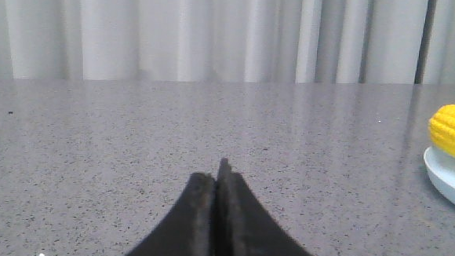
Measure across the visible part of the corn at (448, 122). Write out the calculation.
Real size ≈ 4.8 cm
Opposite edges: (448, 105), (448, 153)
Size in pixels = 153 − 105 = 48 px
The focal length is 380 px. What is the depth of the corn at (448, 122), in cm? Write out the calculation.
Depth = focal length × real size / size in pixels = 380 × 4.8 / 48 = 38.0 cm
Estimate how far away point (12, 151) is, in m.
0.42
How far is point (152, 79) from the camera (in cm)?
76.8
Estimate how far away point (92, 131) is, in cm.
47.9
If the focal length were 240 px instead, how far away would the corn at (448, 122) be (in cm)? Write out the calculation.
Depth = focal length × real size / size in pixels = 240 × 4.8 / 48 = 24.0 cm
